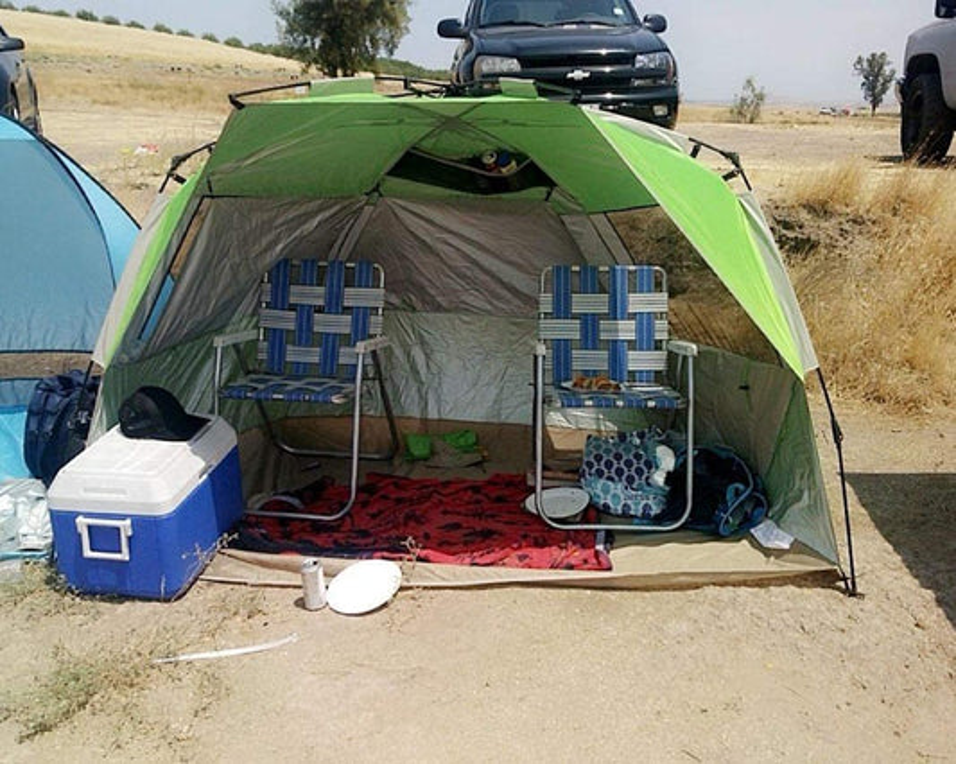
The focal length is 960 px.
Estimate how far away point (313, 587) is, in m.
3.254
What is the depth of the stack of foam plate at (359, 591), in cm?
332.8
